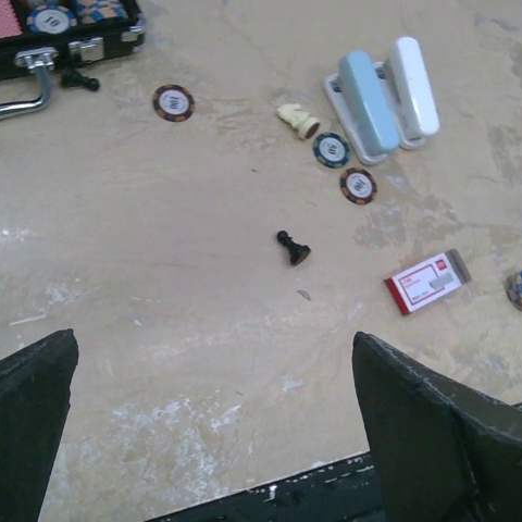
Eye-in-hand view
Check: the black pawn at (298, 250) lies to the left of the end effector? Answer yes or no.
no
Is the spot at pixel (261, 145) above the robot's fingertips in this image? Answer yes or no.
yes
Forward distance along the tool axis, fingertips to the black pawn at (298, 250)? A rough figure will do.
20 centimetres
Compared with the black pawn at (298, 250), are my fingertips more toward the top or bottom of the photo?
bottom
